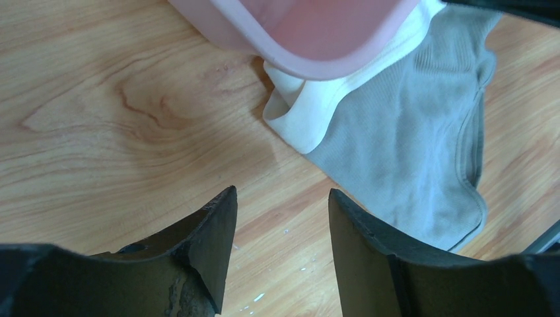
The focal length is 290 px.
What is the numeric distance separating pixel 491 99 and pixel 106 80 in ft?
0.990

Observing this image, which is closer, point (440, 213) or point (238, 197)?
point (238, 197)

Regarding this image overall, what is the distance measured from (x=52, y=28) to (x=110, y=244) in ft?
0.343

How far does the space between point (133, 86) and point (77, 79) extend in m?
0.022

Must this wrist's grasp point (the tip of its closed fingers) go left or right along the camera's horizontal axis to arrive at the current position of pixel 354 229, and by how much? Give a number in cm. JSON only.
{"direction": "right", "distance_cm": 2.5}

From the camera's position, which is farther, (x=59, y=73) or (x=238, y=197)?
(x=238, y=197)

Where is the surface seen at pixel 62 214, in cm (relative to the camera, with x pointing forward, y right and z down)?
(13.7, -10.8, 2.6)

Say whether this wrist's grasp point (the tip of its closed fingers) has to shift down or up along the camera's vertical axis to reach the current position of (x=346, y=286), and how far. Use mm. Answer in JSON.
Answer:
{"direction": "down", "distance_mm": 31}

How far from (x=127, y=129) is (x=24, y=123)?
0.128 ft

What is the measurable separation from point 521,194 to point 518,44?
0.610ft

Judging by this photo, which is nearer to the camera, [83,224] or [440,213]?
[83,224]

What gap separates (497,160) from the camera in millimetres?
295

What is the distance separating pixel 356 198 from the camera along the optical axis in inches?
8.43

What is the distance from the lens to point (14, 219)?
12.9 cm

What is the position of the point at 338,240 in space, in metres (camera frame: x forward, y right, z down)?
(0.124, 0.023, 0.035)

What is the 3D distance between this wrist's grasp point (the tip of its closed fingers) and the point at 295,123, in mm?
40

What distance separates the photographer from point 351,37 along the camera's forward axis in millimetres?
90

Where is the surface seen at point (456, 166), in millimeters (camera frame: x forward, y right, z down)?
(263, 159, 5)

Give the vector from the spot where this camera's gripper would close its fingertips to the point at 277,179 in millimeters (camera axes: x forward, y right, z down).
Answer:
(35, -3, -6)

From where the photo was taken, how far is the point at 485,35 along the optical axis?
21.9cm

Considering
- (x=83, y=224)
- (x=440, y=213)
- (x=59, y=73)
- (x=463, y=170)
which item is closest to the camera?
(x=59, y=73)

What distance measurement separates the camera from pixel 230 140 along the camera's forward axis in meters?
0.163

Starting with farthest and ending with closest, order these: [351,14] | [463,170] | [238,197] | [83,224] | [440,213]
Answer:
1. [463,170]
2. [440,213]
3. [238,197]
4. [83,224]
5. [351,14]

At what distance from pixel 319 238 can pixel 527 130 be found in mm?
267

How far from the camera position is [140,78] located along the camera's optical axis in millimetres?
134

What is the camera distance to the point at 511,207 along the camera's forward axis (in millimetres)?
340

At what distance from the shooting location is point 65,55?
0.120m
